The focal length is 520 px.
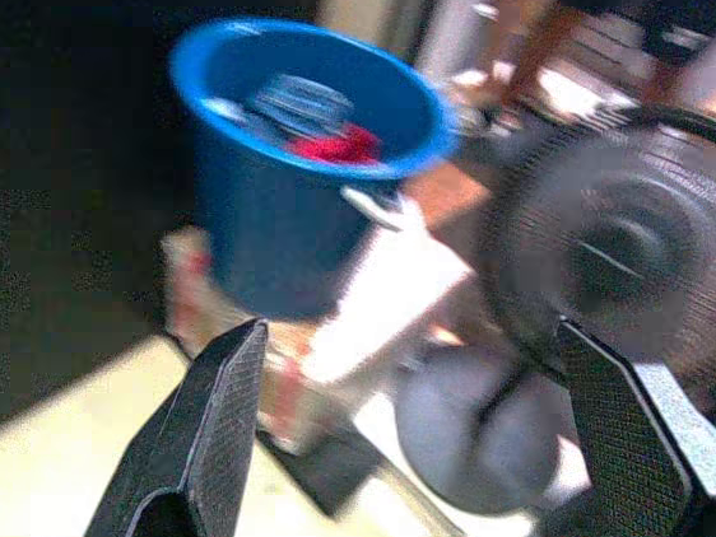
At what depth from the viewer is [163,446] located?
0.071 m

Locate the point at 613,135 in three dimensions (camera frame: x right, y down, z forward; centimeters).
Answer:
(28.5, -14.8, 58.1)

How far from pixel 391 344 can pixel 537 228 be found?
0.909 feet

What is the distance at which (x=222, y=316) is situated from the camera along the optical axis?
738 mm

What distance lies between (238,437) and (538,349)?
64.7 cm

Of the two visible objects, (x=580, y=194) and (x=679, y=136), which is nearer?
(x=679, y=136)

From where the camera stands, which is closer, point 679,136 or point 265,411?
point 679,136

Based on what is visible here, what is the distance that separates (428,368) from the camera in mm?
991

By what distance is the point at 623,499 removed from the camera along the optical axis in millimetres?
84

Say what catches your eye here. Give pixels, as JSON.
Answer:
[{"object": "bucket", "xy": [283, 214]}]

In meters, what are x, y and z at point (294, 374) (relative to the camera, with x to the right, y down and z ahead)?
(-0.082, 0.139, 0.679)

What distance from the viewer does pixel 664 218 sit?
558 millimetres

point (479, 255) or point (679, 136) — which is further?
point (479, 255)

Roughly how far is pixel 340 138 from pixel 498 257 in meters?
0.269

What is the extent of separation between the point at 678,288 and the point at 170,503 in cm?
61.5

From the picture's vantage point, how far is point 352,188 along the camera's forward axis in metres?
0.503

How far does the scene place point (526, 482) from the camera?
89.7cm

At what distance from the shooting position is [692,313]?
1.818ft
